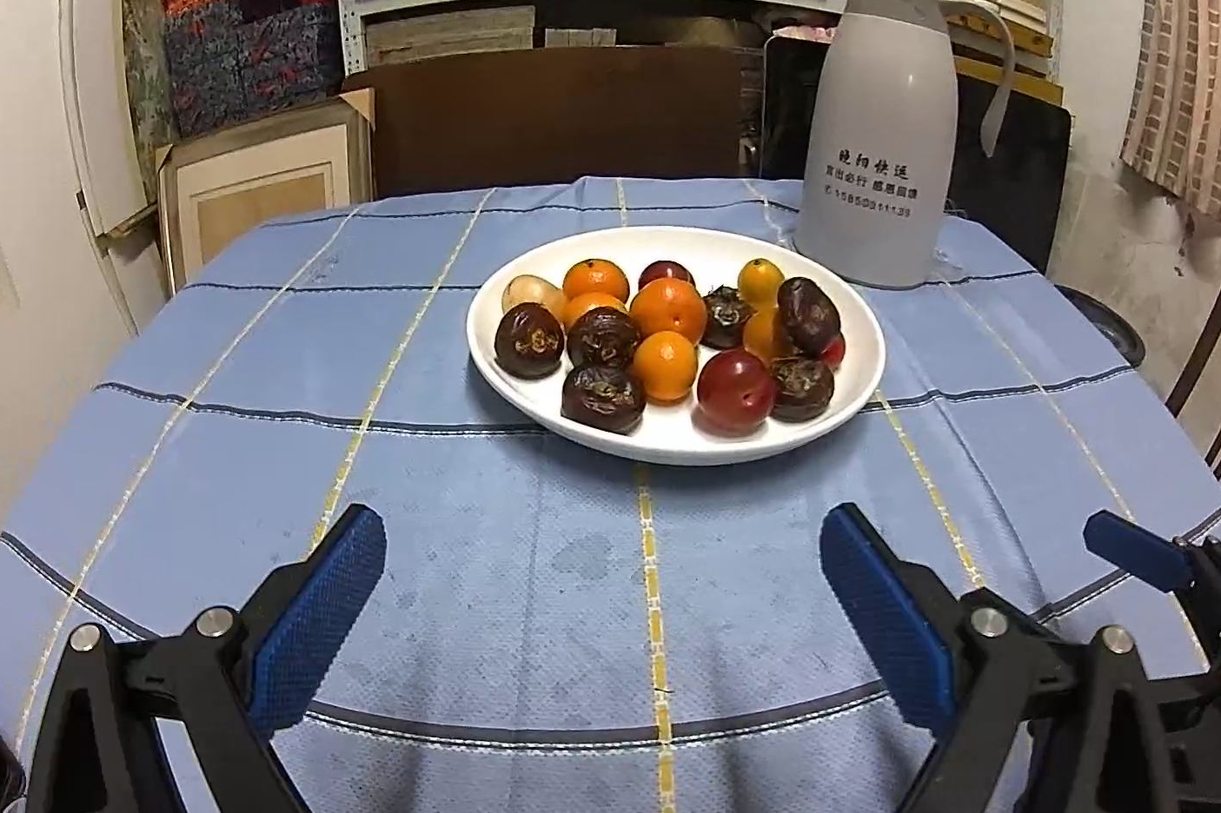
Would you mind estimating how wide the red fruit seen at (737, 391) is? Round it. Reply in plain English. Roughly 4 cm.
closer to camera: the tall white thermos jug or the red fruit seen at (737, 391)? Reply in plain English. the red fruit
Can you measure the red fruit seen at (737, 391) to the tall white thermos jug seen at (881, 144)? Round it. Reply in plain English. It comes to 27 cm.
